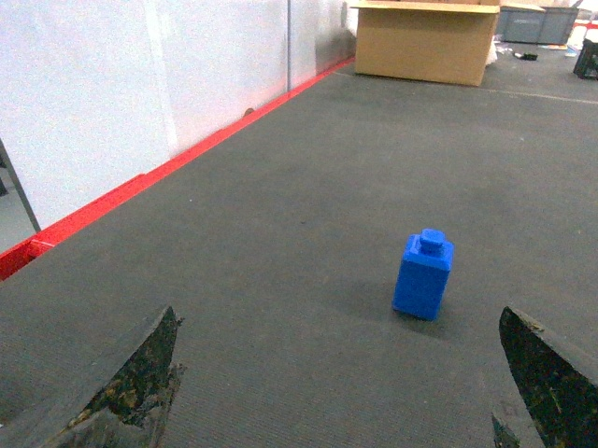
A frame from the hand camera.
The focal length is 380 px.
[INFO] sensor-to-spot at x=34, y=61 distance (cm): 48.5
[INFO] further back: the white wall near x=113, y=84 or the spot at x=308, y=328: white wall near x=113, y=84
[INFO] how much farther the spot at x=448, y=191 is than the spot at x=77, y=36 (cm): 10.2
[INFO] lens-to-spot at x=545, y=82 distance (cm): 143.3
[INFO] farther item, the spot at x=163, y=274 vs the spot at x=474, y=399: spot at x=163, y=274
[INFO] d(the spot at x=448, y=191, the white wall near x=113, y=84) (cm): 58.3
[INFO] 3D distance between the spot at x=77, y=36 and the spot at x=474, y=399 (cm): 67.3
